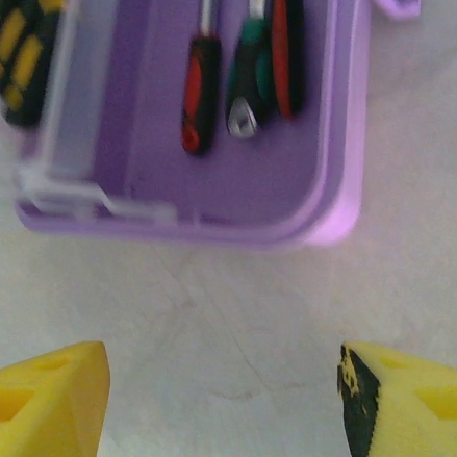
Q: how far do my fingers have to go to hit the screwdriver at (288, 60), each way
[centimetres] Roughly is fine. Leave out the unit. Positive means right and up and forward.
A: [+3, +5, +13]
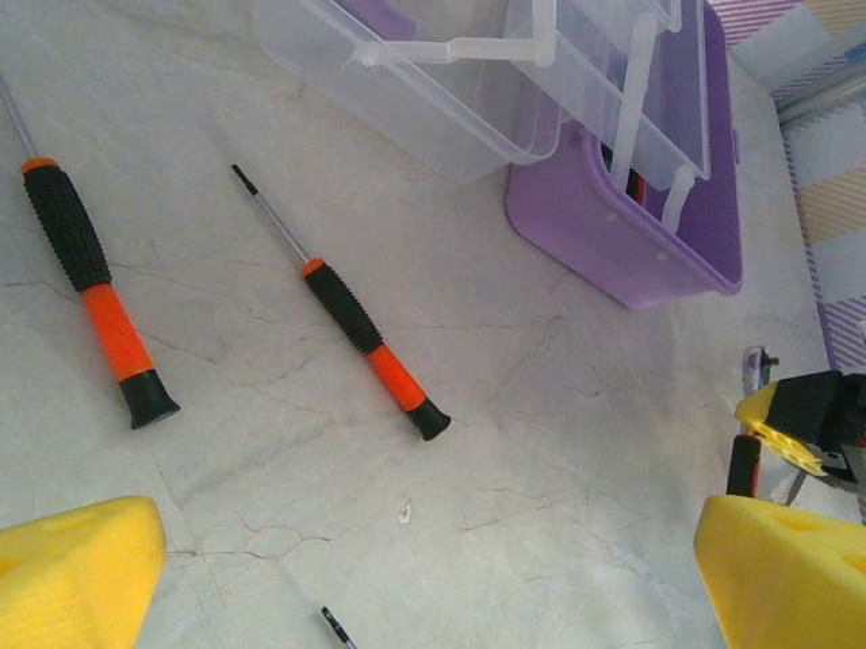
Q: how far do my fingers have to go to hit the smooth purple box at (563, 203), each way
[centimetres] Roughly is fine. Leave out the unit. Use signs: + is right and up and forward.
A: [+7, +1, +22]
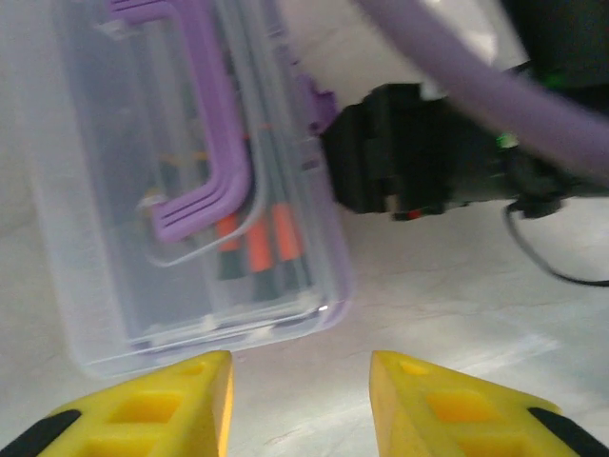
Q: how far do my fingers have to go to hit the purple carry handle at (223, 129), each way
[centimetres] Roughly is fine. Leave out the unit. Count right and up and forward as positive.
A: [-4, +3, +13]
